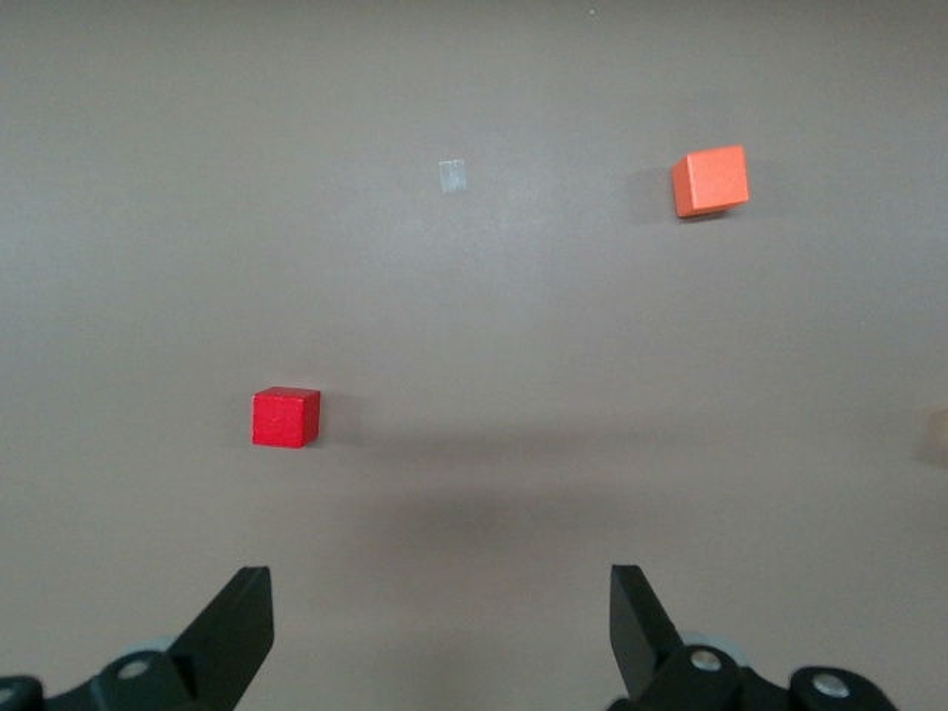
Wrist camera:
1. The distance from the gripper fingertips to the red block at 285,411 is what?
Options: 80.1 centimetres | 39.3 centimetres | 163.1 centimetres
39.3 centimetres
